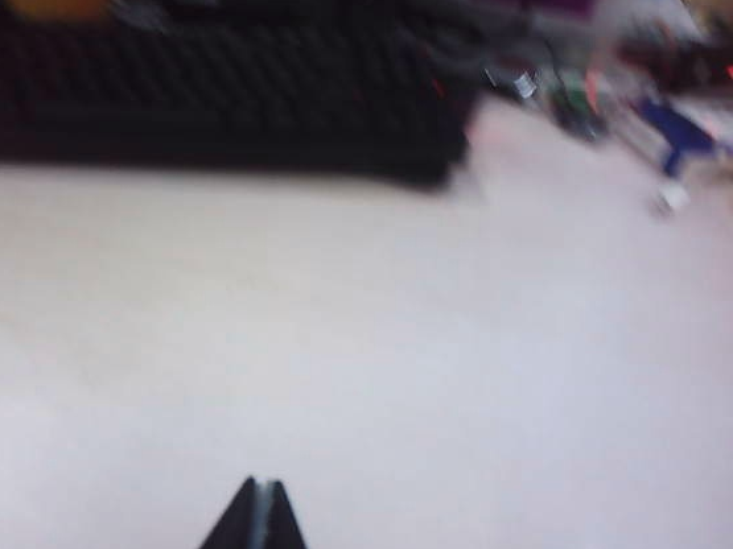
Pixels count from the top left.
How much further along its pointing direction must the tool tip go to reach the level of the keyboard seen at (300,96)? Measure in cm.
33.4
